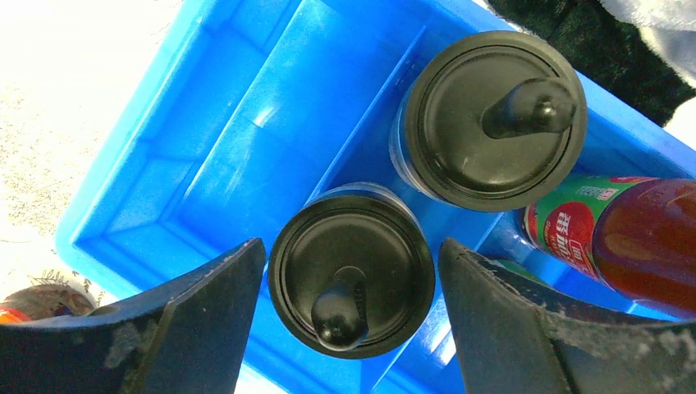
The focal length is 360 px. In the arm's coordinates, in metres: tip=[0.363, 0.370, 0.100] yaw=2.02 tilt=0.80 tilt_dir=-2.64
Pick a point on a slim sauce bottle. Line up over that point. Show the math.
Slim sauce bottle: pixel (612, 223)
Where the gripper would land: (349, 244)
Error right in the picture ≈ 0.105 m
Error up in the picture ≈ 0.008 m
Picture right, in the arm's axes = (cos(yaw), sin(yaw)) = (cos(2.02), sin(2.02)) = (-0.434, 0.901)
Picture up, in the arm's axes = (-sin(yaw), cos(yaw)) = (-0.901, -0.434)
Move = error right × picture right + error up × picture up = 0.105 × (-0.434, 0.901) + 0.008 × (-0.901, -0.434) = (-0.053, 0.091) m
Target = tip + move = (0.363, 0.370) + (-0.053, 0.091) = (0.310, 0.461) m
Length of the move = √((-0.053)² + 0.091²) = 0.105 m
Lined up to begin with (within 0.02 m)? 0.105 ≥ 0.02, so no
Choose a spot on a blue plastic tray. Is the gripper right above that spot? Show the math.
Blue plastic tray: pixel (252, 127)
Where the gripper would land: (349, 244)
Error right in the picture ≈ -0.071 m
Error up in the picture ≈ 0.061 m
Picture right, in the arm's axes = (cos(yaw), sin(yaw)) = (cos(2.02), sin(2.02)) = (-0.434, 0.901)
Picture up, in the arm's axes = (-sin(yaw), cos(yaw)) = (-0.901, -0.434)
Move = error right × picture right + error up × picture up = -0.071 × (-0.434, 0.901) + 0.061 × (-0.901, -0.434) = (-0.024, -0.090) m
Target = tip + move = (0.363, 0.370) + (-0.024, -0.090) = (0.339, 0.280) m
Length of the move = √((-0.024)² + (-0.090)²) = 0.093 m
Lined up (within 0.02 m)? 0.093 ≥ 0.02, so no
